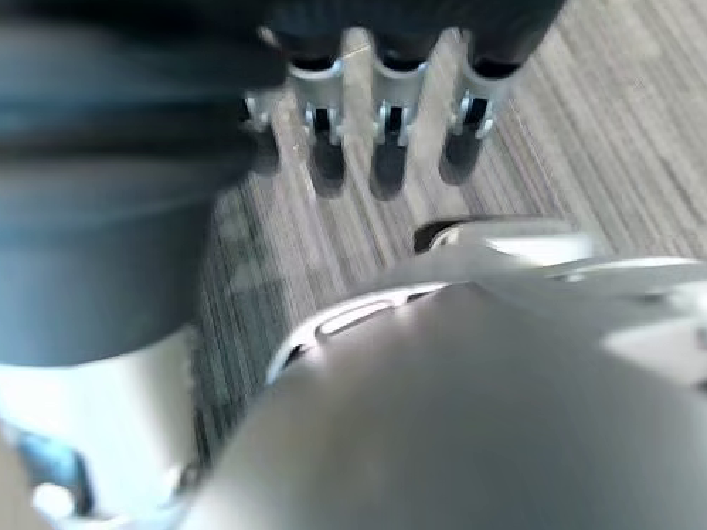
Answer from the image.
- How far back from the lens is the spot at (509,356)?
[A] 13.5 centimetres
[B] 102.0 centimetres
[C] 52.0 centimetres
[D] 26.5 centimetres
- [A]
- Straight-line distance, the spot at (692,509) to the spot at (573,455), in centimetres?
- 2.6 centimetres
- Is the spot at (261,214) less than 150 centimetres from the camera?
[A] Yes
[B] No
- [A]
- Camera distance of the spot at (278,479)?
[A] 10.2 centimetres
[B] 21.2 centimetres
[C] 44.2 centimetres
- [A]
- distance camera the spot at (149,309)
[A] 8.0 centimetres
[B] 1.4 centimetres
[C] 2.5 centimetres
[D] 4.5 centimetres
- [A]
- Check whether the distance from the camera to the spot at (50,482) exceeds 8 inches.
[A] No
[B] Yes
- [A]
